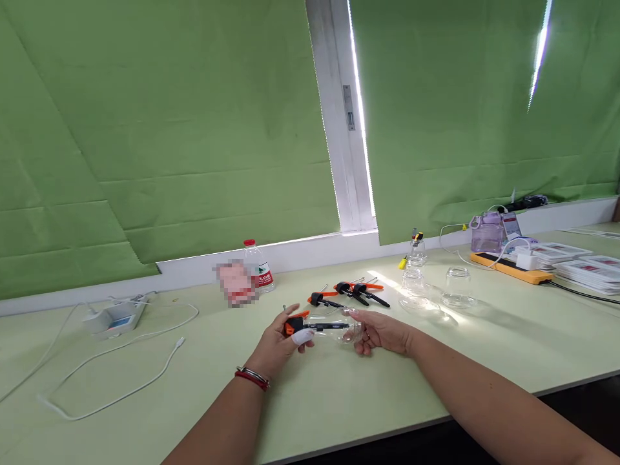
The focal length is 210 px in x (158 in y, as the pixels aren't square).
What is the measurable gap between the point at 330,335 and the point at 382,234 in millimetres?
528

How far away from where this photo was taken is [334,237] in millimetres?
817

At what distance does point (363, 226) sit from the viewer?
2.837 feet

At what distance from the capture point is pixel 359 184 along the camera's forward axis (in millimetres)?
803

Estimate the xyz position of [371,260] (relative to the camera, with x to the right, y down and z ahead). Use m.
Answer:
(0.258, 0.156, 0.845)

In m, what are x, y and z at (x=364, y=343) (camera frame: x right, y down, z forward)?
(0.103, 0.276, 0.377)

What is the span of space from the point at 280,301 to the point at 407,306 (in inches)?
13.96

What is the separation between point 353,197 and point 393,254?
1.188 ft

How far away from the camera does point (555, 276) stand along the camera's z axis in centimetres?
47.4

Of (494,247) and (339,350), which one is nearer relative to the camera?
(339,350)

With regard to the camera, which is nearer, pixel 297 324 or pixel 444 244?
pixel 297 324

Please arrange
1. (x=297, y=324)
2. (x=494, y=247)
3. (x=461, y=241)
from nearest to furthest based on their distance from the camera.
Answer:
(x=297, y=324)
(x=494, y=247)
(x=461, y=241)

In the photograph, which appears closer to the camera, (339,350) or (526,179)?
(339,350)

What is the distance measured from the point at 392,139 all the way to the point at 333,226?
451 mm

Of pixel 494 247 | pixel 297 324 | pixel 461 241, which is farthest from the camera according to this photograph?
pixel 461 241

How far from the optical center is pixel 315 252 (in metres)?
0.81

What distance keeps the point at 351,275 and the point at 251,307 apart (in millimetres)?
338

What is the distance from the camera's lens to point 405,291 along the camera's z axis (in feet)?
1.80

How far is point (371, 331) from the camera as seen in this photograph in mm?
382

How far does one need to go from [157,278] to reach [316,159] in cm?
80.7

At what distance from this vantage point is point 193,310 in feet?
2.14

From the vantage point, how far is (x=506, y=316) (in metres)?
0.40

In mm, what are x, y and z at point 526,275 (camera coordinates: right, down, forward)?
(576, 154, 490)
